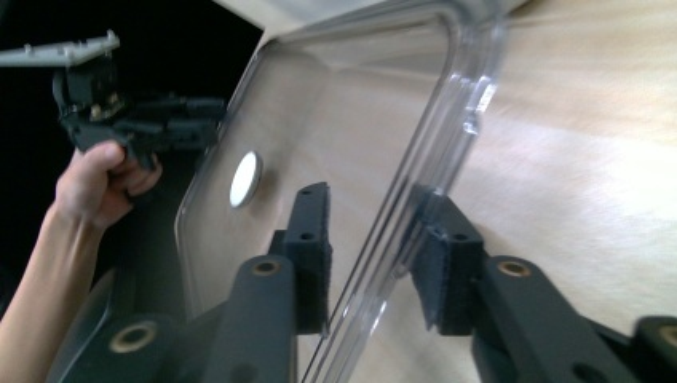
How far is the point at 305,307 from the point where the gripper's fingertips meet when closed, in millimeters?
43

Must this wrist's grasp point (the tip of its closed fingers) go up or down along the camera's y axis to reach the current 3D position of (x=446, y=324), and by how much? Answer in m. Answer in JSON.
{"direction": "down", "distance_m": 0.021}

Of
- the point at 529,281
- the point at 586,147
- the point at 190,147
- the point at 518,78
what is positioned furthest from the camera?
the point at 190,147

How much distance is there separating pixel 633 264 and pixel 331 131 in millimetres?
138

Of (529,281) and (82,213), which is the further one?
(82,213)

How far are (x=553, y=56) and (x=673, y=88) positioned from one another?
0.103 ft

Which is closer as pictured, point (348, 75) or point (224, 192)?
point (348, 75)

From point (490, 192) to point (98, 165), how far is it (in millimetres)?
323

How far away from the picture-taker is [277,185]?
0.21m

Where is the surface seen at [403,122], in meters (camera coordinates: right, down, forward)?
(0.027, -0.028, 0.140)

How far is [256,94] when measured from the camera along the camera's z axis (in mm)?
310

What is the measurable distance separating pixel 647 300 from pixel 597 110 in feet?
0.15

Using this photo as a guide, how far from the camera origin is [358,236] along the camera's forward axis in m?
0.14

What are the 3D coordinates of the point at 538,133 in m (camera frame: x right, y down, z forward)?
(0.056, -0.016, 0.096)

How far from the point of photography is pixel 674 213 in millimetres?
69

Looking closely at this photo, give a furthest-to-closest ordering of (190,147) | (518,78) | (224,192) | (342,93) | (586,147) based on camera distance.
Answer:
(190,147), (224,192), (342,93), (518,78), (586,147)

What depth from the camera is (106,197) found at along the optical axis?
0.34 m

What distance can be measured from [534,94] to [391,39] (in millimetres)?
86

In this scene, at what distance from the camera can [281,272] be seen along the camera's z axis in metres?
0.07

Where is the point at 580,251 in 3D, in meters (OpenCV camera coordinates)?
(0.056, 0.014, 0.079)

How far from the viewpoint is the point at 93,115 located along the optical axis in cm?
31.4

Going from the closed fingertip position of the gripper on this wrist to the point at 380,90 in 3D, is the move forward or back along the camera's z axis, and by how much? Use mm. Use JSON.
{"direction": "forward", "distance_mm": 48}

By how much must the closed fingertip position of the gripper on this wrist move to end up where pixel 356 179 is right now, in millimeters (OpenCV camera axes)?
(0, -13, 39)

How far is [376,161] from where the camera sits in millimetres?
145

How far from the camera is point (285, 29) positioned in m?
0.27

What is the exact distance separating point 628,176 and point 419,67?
8.8cm

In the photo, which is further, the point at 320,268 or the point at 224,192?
the point at 224,192
